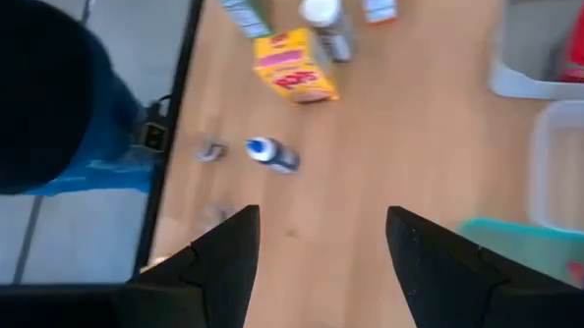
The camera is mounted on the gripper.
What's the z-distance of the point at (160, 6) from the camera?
186.0 centimetres
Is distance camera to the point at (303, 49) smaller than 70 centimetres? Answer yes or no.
yes
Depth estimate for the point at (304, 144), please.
46.6 centimetres
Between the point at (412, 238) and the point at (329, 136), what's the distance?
37.3 centimetres
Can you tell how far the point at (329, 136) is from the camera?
45.4 centimetres
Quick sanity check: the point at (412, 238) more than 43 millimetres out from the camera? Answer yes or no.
yes
